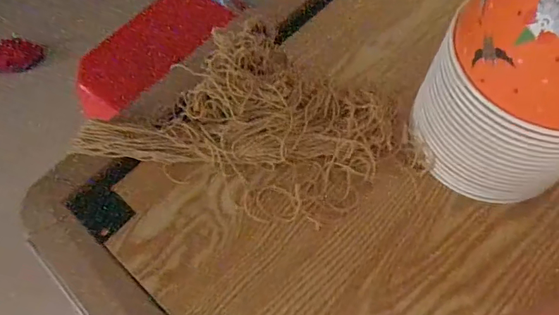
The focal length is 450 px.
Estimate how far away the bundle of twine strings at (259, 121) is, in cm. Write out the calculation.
Edges: (74, 151), (404, 142)
Real size ~ 35.3 cm
Size in the image = sqrt((404 - 74)**2 + (151 - 142)**2) = 330 px
Depth = focal length * real size / size in the image = 450 * 35.3 / 330 = 48.1 cm
